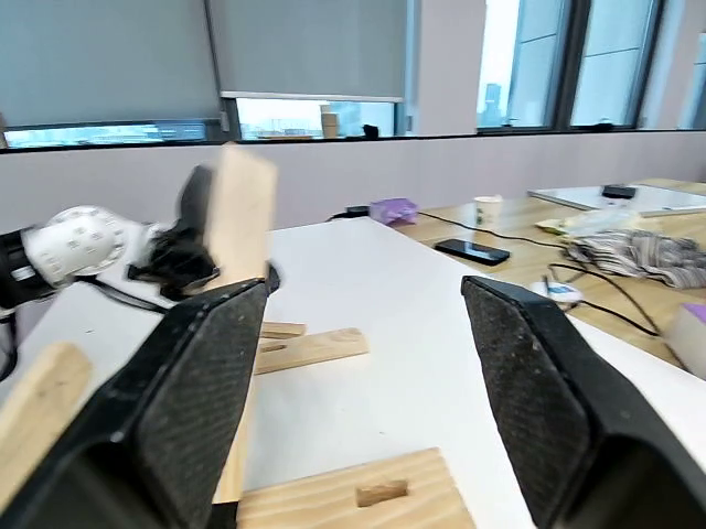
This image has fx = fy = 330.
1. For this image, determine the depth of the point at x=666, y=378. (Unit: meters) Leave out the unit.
0.358
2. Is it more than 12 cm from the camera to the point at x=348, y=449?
yes
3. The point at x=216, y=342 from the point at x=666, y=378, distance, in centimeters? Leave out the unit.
47.2
